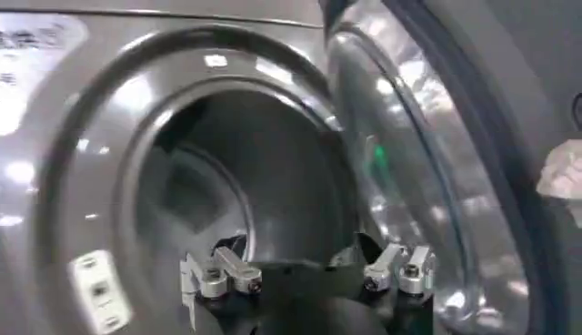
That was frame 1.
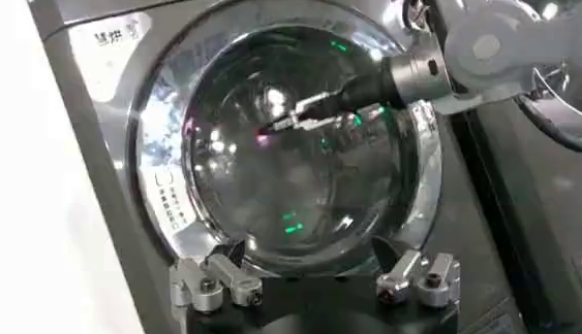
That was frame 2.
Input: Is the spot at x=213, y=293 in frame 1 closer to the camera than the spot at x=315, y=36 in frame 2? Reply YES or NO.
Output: YES
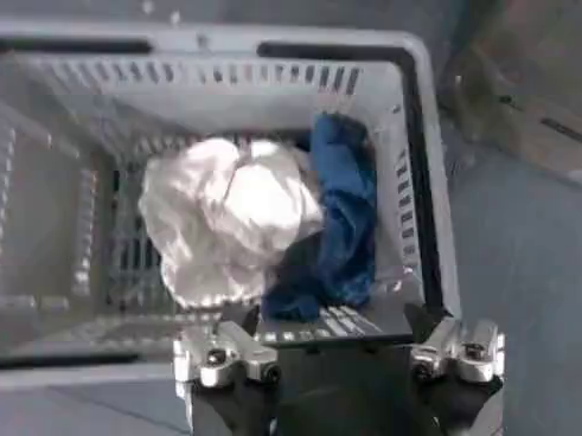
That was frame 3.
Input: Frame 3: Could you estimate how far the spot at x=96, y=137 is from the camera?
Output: 0.406m
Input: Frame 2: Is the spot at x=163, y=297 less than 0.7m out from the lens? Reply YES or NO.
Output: YES
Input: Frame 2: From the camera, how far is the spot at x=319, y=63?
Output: 0.371m
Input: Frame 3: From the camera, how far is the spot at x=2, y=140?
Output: 0.303m
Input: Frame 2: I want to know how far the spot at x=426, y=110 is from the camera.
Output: 0.410m
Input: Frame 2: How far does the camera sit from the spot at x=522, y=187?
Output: 0.488m
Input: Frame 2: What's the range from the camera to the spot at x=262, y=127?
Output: 0.352m
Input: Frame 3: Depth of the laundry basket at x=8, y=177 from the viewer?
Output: 0.305m
